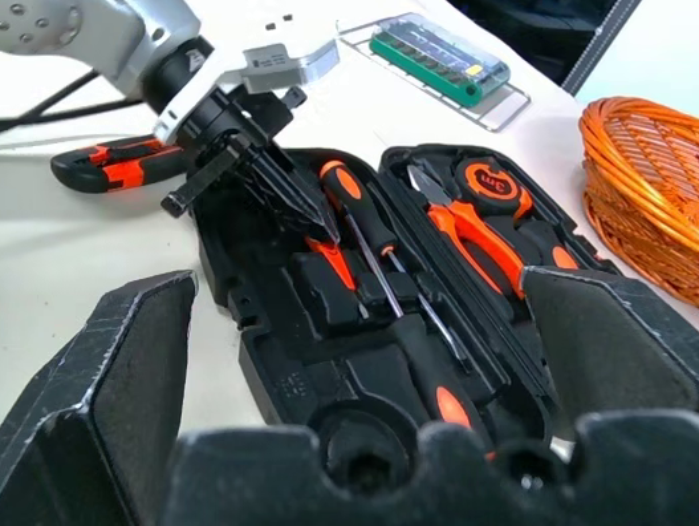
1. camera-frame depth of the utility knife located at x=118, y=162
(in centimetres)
Looks like 30.8 centimetres.
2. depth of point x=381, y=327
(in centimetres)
Looks like 29.0 centimetres.
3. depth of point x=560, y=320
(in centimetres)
Looks like 9.1 centimetres.
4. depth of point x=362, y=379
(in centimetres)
Looks like 26.0 centimetres.
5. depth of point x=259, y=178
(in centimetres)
Looks like 29.5 centimetres.
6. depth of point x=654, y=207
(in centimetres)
Looks like 35.9 centimetres.
